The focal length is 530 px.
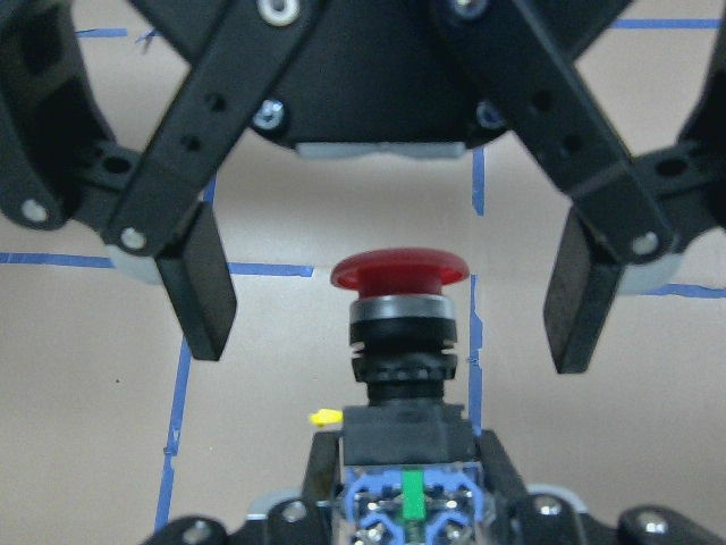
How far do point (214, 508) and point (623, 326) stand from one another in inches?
13.65

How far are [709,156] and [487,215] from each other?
34.1 centimetres

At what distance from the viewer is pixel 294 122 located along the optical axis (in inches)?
3.69

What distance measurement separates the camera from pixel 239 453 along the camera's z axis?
41.8cm

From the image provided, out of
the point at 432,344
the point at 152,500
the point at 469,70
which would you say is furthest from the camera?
the point at 152,500

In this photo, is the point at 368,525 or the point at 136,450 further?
the point at 136,450

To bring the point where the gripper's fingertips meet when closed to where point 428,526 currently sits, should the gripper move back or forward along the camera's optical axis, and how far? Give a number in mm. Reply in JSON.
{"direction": "back", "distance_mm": 42}

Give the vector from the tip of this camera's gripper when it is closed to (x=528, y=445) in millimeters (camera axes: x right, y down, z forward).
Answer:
(110, 72, 235)

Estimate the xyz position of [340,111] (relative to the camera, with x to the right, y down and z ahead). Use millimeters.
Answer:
(-4, -28, 92)

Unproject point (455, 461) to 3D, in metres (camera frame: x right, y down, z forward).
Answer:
(0.021, 0.045, 0.124)

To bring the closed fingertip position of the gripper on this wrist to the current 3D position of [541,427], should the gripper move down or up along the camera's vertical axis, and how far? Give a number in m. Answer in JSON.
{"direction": "down", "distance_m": 0.059}

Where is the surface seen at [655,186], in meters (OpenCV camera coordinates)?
(0.057, -0.017, 0.103)

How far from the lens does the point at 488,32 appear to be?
7.6 cm

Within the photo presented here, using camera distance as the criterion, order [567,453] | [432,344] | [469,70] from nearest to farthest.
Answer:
[469,70]
[432,344]
[567,453]

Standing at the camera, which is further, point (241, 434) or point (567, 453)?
point (241, 434)

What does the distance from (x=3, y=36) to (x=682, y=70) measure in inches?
20.26

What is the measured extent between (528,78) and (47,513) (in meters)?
0.498

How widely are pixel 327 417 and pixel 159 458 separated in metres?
0.328

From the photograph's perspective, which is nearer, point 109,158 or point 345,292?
point 109,158

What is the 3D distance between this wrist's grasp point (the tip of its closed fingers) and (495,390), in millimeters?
265

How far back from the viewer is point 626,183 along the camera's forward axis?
0.299 ft

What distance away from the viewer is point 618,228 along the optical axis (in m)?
0.098

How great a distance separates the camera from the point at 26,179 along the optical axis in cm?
10.0

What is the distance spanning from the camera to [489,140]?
9.5cm

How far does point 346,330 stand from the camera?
432 mm

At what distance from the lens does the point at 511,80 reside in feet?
0.262

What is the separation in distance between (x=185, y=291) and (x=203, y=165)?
0.041m
